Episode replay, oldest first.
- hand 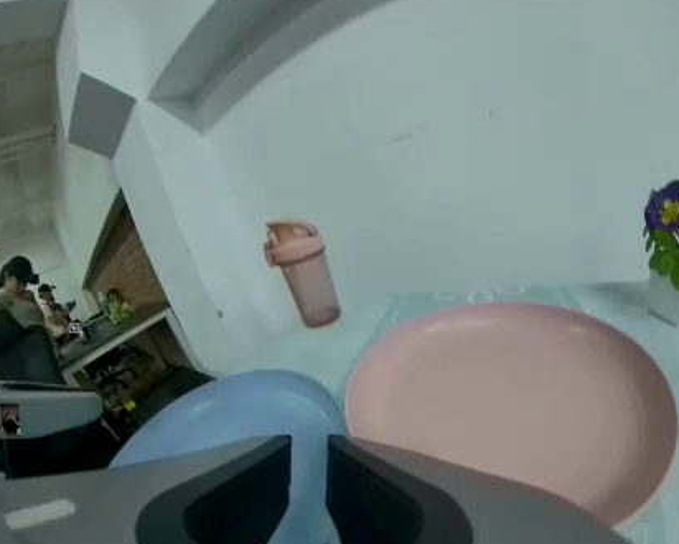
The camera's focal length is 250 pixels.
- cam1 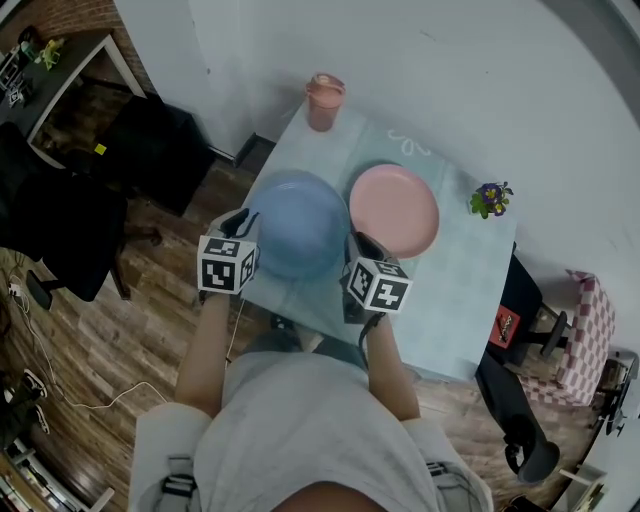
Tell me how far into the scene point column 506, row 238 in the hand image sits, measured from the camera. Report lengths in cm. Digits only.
44.1
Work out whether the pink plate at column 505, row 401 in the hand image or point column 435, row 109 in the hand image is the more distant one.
point column 435, row 109 in the hand image
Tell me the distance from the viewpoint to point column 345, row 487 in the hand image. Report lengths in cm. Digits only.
7.2
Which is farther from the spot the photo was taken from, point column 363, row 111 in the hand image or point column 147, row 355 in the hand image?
point column 147, row 355 in the hand image
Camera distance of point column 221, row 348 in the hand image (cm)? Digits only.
76.9
